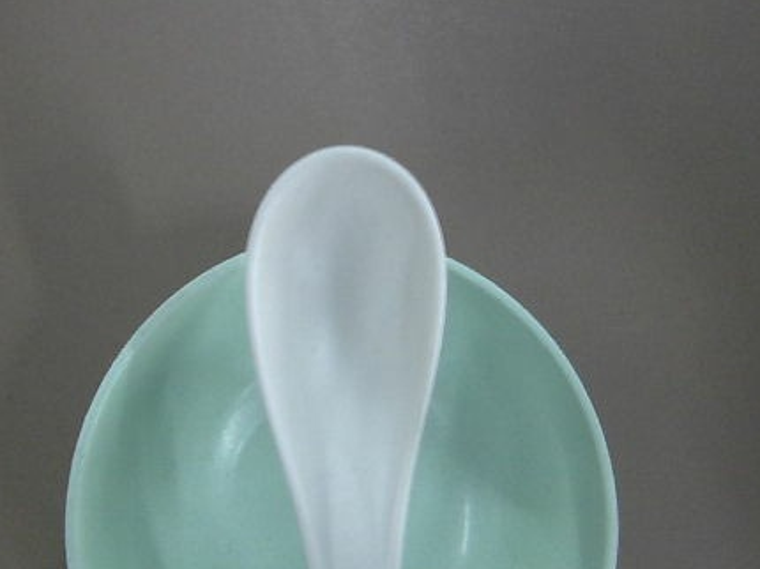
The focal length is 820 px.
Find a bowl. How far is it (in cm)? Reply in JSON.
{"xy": [181, 523], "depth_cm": 23.3}
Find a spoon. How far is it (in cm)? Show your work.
Pixel: (345, 258)
Edge pixels: (262, 393), (430, 393)
Apparent size = 430 - 262 = 168 px
Physical size ≈ 3.1 cm
Distance from the camera = focal length × physical size / apparent size = 820 × 3.1 / 168 = 15.1 cm
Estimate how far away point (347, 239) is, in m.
0.16
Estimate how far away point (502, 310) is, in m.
0.22
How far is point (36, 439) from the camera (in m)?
0.25
